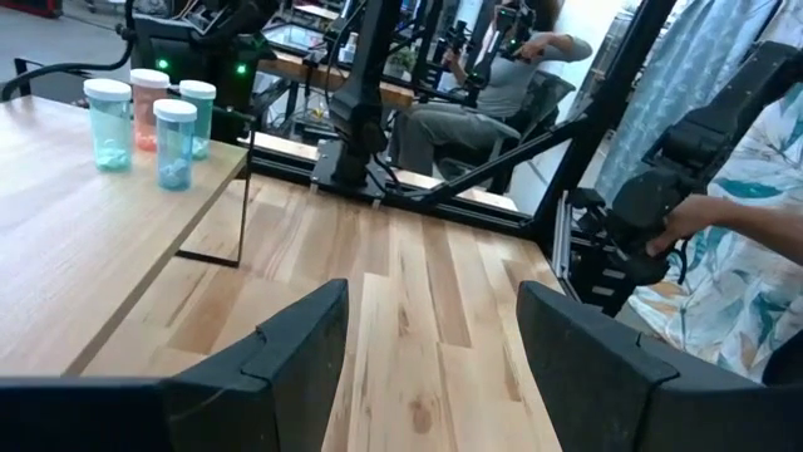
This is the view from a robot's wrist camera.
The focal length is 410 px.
Q1. If you faced the camera, which of your ears, right or left, would be nearer to the white cap at (102, 88)?
A1. right

Q2. If the camera pans right, will the pink bottle at (148, 80) drift toward the middle of the frame?
A2. no

Q3. In the camera's view, shifting the gripper which way, right or left, would widen the sideways gap to the pink bottle at (148, 80)?
A3. right

